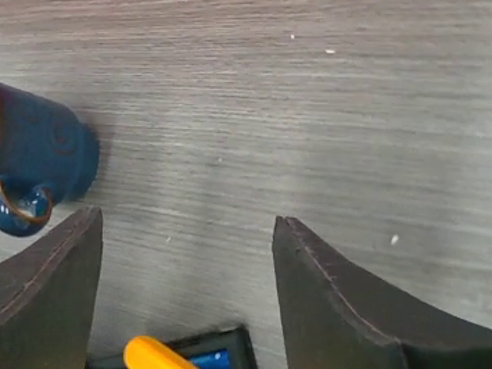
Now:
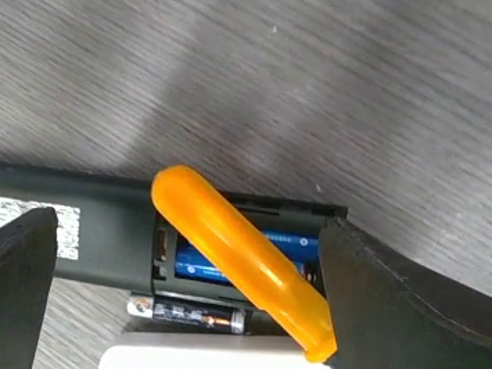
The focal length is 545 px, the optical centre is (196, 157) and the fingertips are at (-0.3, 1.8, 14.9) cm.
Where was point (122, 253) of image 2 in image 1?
out of view
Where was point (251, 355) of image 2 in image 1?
out of view
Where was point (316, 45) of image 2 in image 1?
[193, 238]
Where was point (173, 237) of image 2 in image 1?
out of view
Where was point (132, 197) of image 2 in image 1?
out of view
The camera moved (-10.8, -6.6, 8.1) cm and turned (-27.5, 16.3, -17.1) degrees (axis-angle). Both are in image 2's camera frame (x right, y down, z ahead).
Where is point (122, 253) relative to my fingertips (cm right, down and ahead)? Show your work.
Match in image 1: out of view, so can't triangulate
Depth ≈ 18.4 cm
Right of the camera = (x − centre x) × depth ÷ focal length = (122 − 196) × 18.4 ÷ 545 = -2.5 cm
Down from the camera = (y − centre y) × depth ÷ focal length = (253 − 157) × 18.4 ÷ 545 = 3.2 cm
From the fingertips = (right, down, depth) − fingertips = (-2.5, 3.2, 18.4) − (-0.3, 1.8, 14.9) = (-2.2, 1.4, 3.5) cm
Between the fingers? no
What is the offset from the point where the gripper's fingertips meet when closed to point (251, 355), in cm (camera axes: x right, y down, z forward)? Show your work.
Match in image 1: out of view, so can't triangulate
Depth ≈ 17.7 cm
Right of the camera = (x − centre x) × depth ÷ focal length = (251 − 196) × 17.7 ÷ 545 = 1.8 cm
Down from the camera = (y − centre y) × depth ÷ focal length = (355 − 157) × 17.7 ÷ 545 = 6.4 cm
From the fingertips = (right, down, depth) − fingertips = (1.8, 6.4, 17.7) − (-0.3, 1.8, 14.9) = (2.1, 4.6, 2.8) cm
Between the fingers? no
